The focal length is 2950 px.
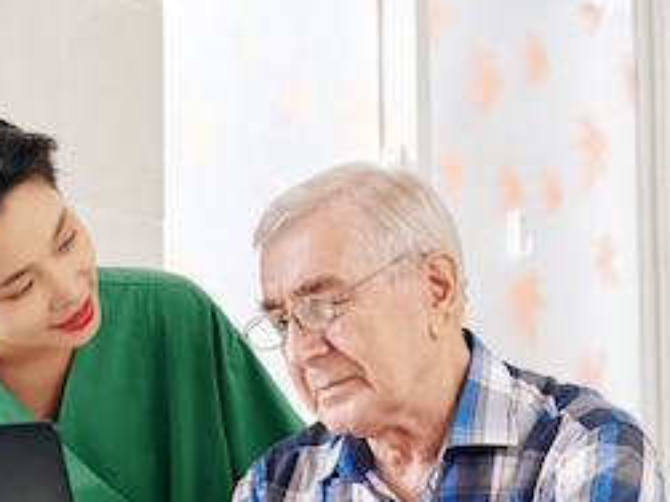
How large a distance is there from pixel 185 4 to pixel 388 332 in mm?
1182

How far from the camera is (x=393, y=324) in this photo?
2658 millimetres

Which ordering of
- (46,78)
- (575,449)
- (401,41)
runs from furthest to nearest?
(401,41), (46,78), (575,449)

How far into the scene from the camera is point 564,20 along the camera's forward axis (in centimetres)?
466

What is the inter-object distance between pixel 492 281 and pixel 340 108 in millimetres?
448

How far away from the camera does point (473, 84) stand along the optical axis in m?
4.41

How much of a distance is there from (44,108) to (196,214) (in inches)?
19.1

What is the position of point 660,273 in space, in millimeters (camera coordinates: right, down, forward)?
(535, 37, 4834)

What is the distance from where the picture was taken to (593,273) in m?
4.71

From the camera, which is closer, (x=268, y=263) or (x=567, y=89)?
(x=268, y=263)

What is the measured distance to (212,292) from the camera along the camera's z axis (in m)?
3.76

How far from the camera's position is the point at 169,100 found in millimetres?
3727

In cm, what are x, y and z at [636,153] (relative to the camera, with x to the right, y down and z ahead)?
(50, -16, 484)

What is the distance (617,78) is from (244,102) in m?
1.12

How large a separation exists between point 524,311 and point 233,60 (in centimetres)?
85

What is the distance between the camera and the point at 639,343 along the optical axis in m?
4.82

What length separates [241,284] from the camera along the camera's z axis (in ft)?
12.5

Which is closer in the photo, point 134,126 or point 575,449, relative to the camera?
point 575,449

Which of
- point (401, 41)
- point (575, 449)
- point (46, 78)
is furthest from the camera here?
point (401, 41)

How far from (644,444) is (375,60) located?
5.50 feet

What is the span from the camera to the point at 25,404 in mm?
2903

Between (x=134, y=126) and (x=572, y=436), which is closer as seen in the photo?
(x=572, y=436)

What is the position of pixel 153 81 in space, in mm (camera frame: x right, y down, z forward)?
(-213, -200, 3483)
